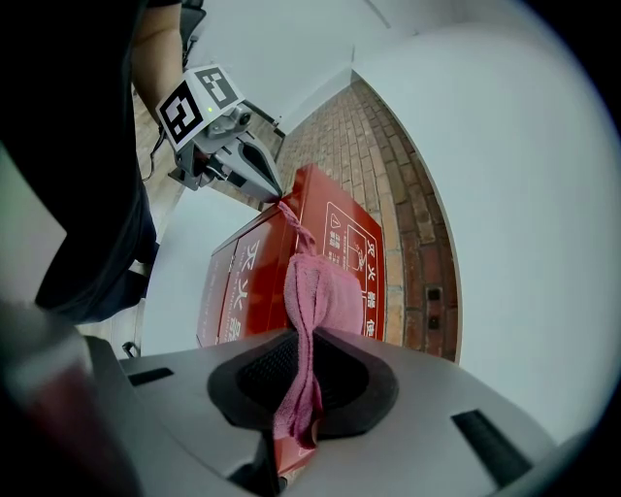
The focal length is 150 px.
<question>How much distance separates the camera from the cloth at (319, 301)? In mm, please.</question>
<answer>109 mm</answer>
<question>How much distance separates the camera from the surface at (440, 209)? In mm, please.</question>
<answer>362 mm</answer>
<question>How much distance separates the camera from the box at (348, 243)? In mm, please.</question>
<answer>177 mm</answer>
